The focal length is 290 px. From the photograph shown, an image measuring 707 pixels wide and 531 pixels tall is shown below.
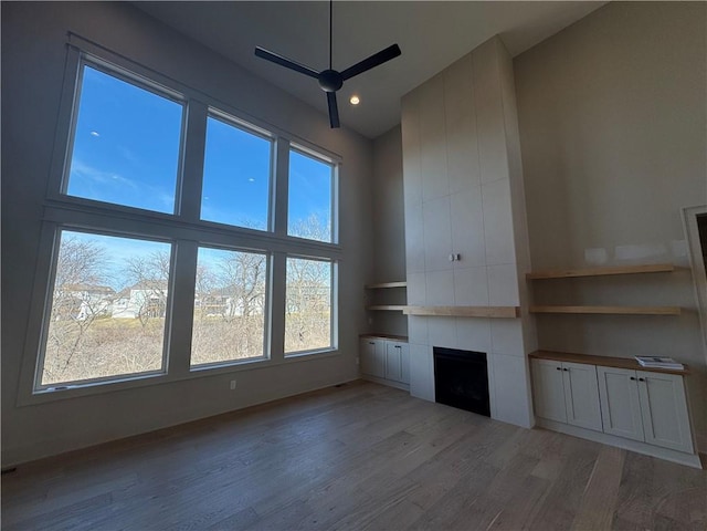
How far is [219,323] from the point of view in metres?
4.16

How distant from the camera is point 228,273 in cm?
434

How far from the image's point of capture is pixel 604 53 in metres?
3.67

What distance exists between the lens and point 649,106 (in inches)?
131

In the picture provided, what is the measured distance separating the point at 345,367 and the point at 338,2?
5589 mm

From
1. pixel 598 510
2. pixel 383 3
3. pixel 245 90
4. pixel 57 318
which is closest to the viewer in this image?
pixel 598 510

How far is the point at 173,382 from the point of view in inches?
144

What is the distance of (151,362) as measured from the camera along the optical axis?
3578 millimetres

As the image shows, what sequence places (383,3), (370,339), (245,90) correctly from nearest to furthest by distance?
(383,3) → (245,90) → (370,339)

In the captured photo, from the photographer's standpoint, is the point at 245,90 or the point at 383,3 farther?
the point at 245,90

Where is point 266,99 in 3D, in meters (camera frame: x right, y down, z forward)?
(-1.48, -2.84, 4.95)

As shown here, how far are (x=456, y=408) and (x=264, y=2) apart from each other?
19.5 feet

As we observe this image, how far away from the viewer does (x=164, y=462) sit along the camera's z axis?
2.76 metres

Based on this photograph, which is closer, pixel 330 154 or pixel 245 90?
pixel 245 90

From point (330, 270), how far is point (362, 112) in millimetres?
3206

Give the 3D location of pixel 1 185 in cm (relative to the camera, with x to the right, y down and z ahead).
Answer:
(-339, -77, 279)

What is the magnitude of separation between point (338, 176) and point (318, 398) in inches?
166

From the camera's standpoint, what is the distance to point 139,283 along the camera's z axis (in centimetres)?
357

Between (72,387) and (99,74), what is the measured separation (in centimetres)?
362

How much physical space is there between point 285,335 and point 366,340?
170cm

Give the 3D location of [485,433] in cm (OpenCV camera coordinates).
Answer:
(152, 193, 333)

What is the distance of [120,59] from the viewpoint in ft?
11.7

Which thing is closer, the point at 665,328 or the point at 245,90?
the point at 665,328
